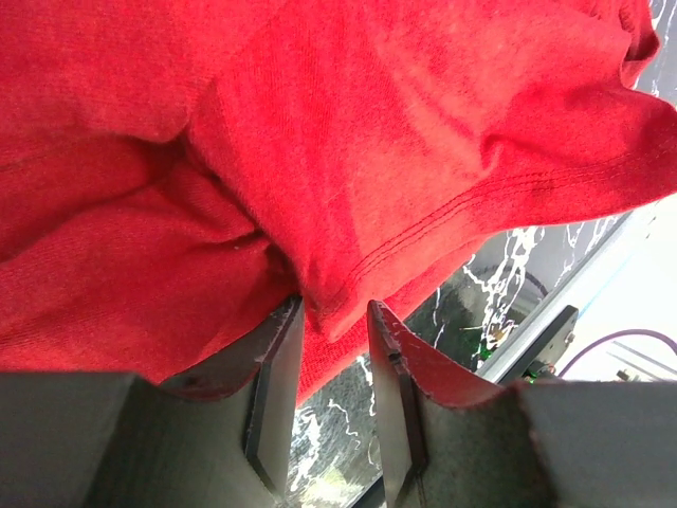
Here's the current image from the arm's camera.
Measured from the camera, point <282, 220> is 11 centimeters away.
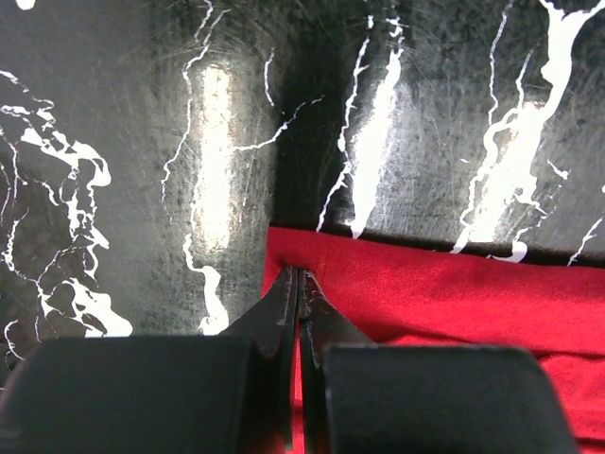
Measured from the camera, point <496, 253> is 15 centimeters away.
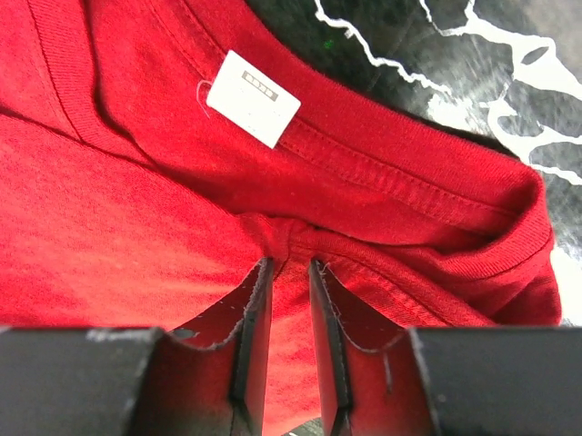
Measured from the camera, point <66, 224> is 17 centimeters away.
